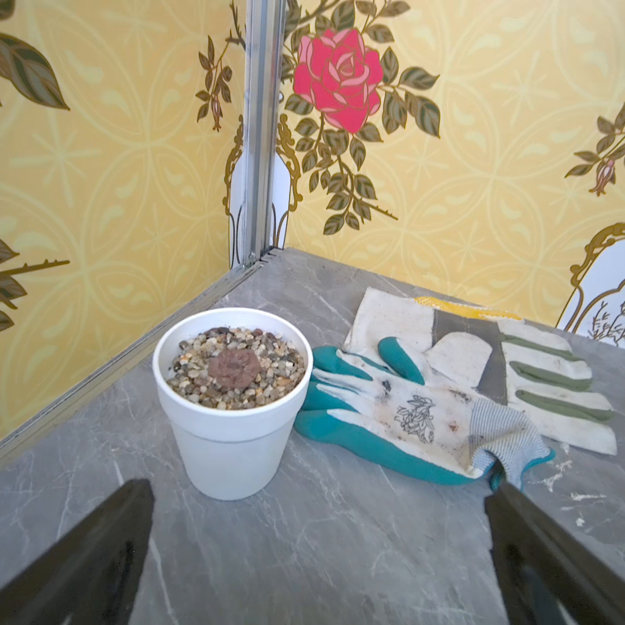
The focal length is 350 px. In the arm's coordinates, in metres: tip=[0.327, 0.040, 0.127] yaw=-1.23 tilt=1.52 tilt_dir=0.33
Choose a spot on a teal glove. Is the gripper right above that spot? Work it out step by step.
Teal glove: at (419, 424)
Where the gripper would land: below the image
Gap right in the image ≈ 0.102 m
Gap up in the image ≈ 0.141 m
Image right, in the arm's axes = (cos(yaw), sin(yaw)) = (cos(-1.23), sin(-1.23)) = (0.334, -0.942)
Image up, in the arm's axes = (-sin(yaw), cos(yaw)) = (0.942, 0.334)
Move = gap right × image right + gap up × image up = 0.102 × (0.334, -0.942) + 0.141 × (0.942, 0.334) = (0.167, -0.049) m
New position = tip + move = (0.327, 0.040) + (0.167, -0.049) = (0.494, -0.009) m
Length of the move = √(0.167² + (-0.049)²) = 0.174 m
Lined up (within 0.02 m)? 0.174 ≥ 0.02, so no
